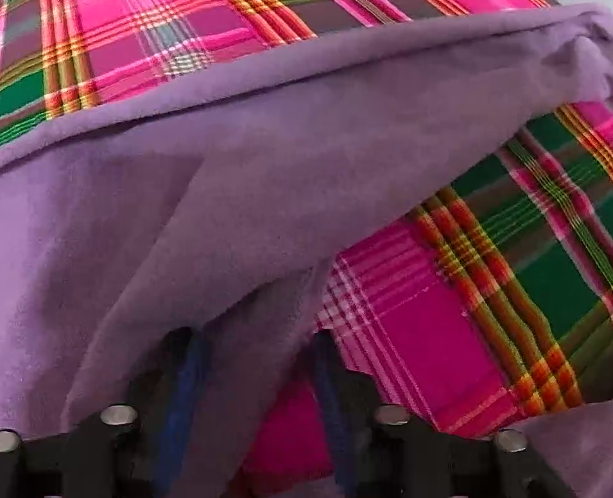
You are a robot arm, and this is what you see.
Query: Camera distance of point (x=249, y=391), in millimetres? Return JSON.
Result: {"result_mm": 120}
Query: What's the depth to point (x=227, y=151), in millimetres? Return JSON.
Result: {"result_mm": 150}
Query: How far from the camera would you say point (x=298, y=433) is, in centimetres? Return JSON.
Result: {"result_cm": 12.0}
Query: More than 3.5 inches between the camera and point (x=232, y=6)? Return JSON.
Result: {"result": true}
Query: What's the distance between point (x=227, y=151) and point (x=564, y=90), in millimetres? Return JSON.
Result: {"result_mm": 225}
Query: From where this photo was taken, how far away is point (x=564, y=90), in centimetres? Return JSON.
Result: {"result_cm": 20.9}
